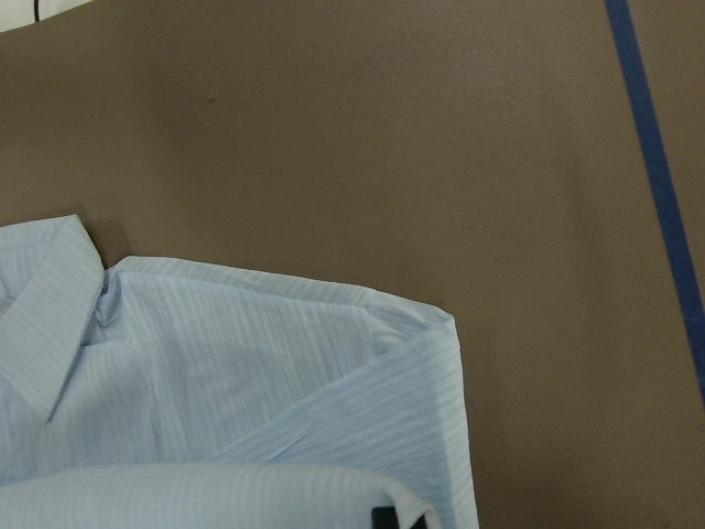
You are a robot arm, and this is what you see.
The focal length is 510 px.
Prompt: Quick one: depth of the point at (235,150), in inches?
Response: 11.1 inches.

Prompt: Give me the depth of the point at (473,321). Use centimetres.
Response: 26.1 centimetres.

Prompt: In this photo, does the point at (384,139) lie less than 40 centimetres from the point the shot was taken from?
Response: Yes.

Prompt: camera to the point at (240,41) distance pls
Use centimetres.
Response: 28.2 centimetres.

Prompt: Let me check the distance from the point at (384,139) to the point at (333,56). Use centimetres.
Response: 5.3 centimetres.

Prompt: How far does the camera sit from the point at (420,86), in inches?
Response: 10.5 inches.

